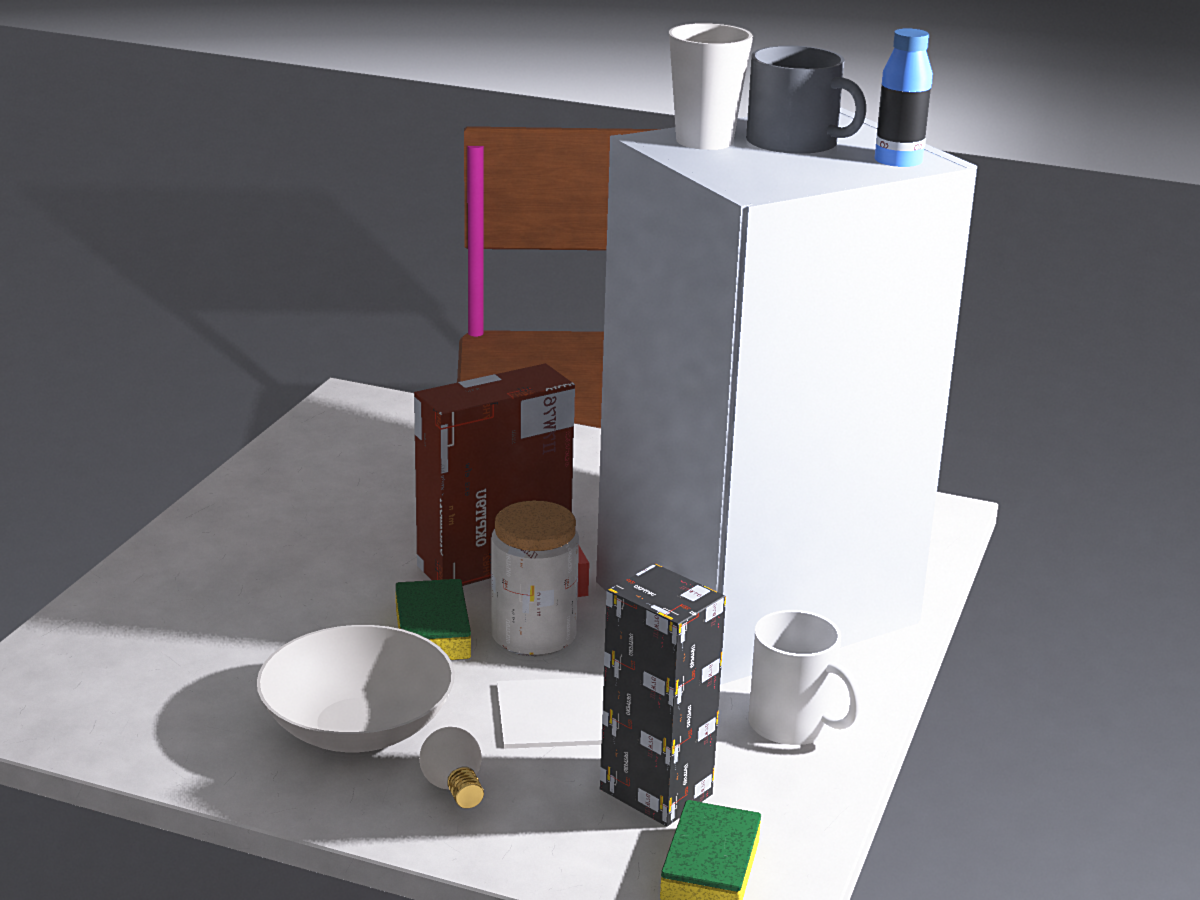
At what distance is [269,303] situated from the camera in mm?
4777

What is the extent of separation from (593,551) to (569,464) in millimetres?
117

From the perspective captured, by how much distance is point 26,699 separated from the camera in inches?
68.77

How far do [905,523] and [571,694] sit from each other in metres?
0.371

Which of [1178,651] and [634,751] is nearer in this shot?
[634,751]

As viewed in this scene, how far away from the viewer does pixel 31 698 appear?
1.748m

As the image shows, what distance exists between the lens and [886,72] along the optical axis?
1.670 m

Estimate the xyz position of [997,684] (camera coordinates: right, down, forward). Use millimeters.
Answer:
(701, 413, 3299)

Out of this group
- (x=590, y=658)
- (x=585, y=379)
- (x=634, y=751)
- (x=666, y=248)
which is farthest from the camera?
(x=585, y=379)

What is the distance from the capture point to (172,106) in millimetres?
6308

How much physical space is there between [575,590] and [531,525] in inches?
3.31

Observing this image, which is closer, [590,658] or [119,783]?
[119,783]

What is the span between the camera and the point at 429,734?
171.5 centimetres

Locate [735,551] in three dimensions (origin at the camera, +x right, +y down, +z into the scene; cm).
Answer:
(12.6, 9.4, 173.9)

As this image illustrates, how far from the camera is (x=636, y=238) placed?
5.736ft

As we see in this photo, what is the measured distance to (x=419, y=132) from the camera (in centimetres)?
612.4

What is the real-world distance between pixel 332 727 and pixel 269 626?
0.196m
